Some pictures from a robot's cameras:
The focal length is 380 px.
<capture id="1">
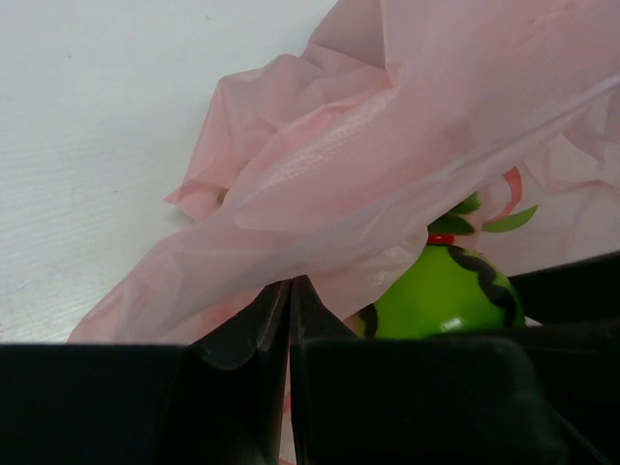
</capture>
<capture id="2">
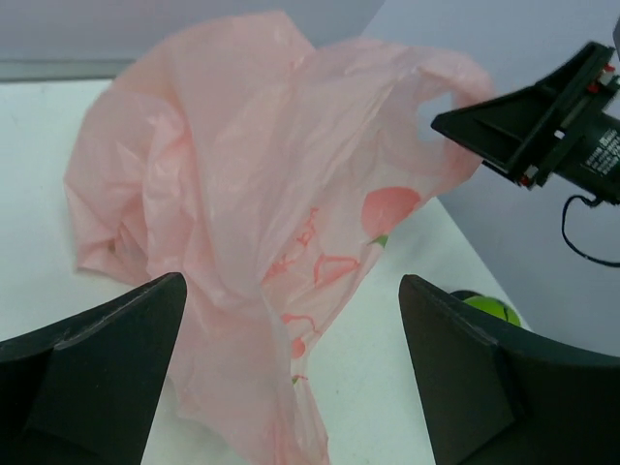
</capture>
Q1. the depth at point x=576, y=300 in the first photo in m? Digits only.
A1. 0.174

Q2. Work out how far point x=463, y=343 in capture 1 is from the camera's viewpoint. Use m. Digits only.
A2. 0.034

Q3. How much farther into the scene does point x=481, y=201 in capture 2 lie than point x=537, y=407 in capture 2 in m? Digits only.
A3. 0.581

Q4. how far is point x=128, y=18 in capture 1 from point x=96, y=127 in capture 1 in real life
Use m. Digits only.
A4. 0.088

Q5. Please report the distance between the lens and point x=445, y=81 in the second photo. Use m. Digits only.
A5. 0.291

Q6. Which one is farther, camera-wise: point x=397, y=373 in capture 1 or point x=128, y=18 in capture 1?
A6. point x=128, y=18 in capture 1

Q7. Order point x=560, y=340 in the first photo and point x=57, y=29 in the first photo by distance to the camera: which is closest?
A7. point x=560, y=340 in the first photo

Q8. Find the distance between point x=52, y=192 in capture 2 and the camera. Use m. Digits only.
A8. 0.330

